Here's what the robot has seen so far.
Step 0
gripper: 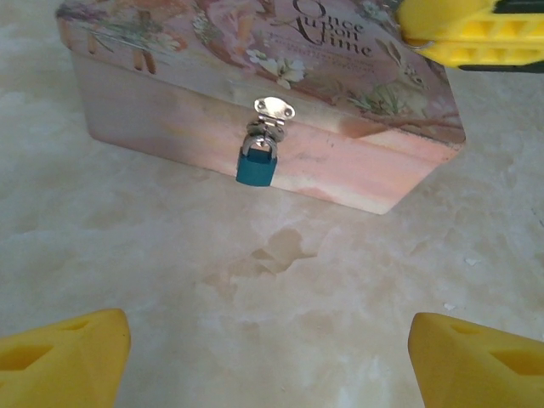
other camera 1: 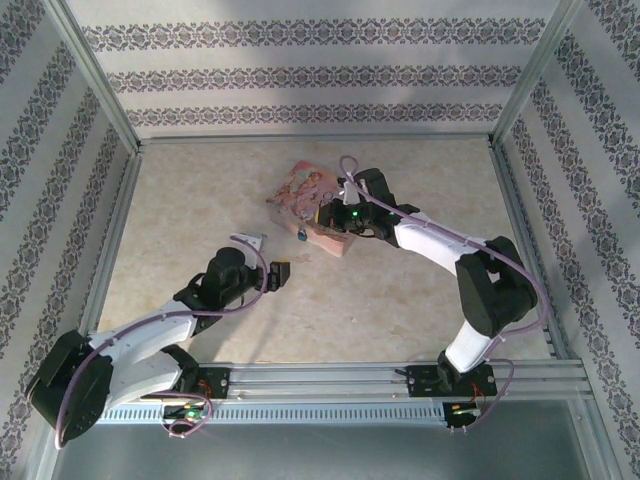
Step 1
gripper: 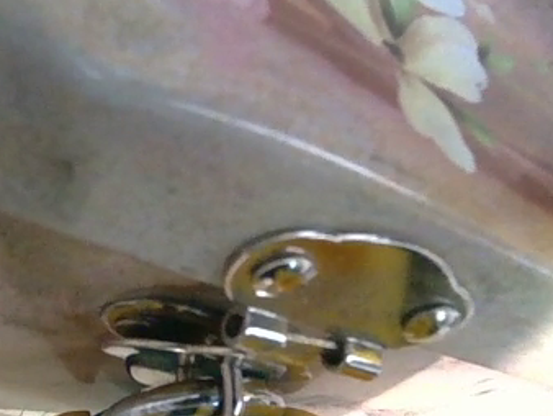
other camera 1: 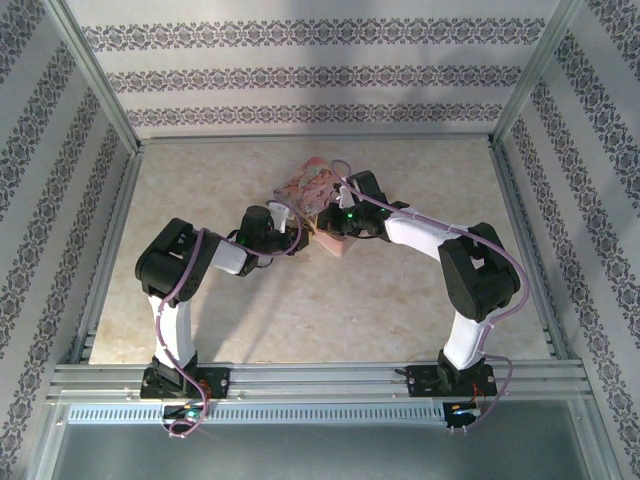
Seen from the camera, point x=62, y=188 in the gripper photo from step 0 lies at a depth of 0.210 m.
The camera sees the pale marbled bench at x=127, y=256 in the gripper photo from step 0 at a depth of 0.199 m.
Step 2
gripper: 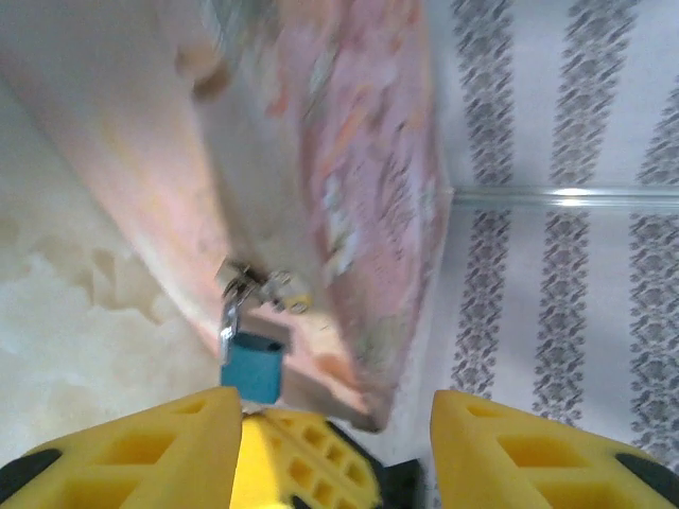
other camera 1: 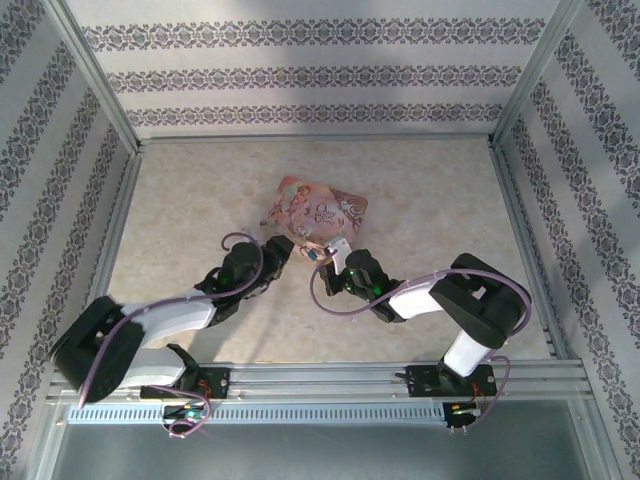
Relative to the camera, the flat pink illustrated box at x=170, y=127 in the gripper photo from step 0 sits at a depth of 0.216 m.
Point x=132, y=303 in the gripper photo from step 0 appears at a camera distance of 0.186 m.
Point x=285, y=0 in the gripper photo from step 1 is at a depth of 0.048 m.
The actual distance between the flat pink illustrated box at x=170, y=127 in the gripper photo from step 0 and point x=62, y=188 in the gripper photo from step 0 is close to 0.078 m.
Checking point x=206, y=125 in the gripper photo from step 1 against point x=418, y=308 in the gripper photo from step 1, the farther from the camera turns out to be point x=418, y=308 in the gripper photo from step 1.
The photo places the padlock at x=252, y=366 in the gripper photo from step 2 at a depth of 0.161 m.
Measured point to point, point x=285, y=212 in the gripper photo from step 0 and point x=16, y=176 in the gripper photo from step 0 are 0.175 m apart.
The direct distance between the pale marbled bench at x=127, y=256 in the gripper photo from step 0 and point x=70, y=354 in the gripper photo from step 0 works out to 0.137 m.
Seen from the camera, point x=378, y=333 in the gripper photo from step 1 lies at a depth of 0.064 m.
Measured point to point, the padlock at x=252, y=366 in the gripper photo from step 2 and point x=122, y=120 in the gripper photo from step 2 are 0.096 m apart.
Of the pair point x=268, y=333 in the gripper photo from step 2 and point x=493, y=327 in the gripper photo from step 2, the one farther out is point x=493, y=327 in the gripper photo from step 2.
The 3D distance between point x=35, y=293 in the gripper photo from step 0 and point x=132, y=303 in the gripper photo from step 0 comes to 0.049 m.
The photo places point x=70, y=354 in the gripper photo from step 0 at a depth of 0.068 m.
